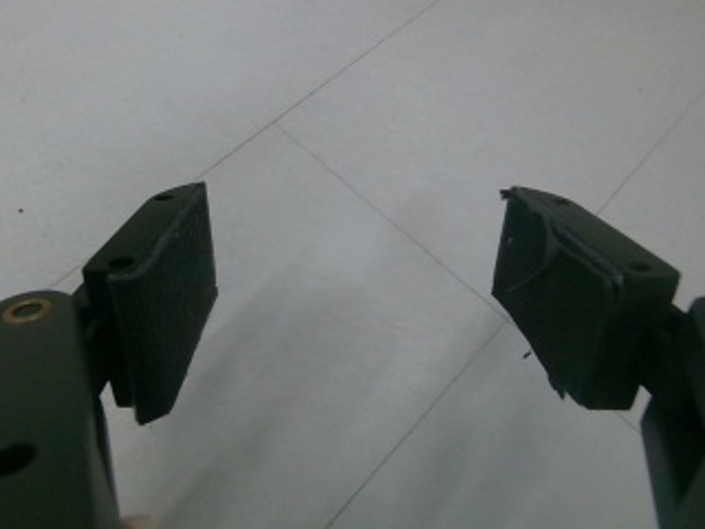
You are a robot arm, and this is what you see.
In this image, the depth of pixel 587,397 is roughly 84 mm.
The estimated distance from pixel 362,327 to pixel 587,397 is 57 mm.
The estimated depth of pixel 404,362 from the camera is 124 mm.
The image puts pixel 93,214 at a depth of 134 mm.
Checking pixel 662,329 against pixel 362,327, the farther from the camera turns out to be pixel 362,327.
